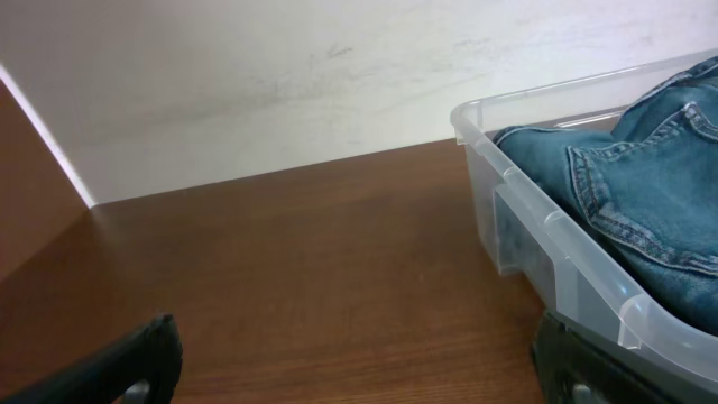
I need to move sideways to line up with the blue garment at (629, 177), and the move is 18.2 centimeters to the right.
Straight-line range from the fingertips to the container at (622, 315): 10.2 centimeters.
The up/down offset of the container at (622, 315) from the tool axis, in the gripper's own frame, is 2.1 centimeters down.
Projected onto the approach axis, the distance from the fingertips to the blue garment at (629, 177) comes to 15.5 centimeters.
